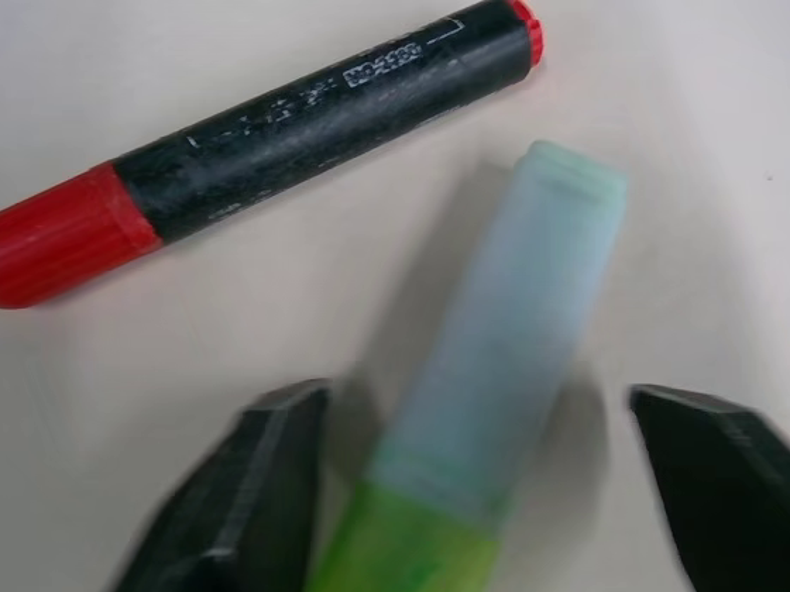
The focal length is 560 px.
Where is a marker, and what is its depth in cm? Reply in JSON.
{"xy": [206, 172], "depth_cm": 10.5}
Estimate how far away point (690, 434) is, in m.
0.082
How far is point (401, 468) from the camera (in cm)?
8.8
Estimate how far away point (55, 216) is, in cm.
9.8
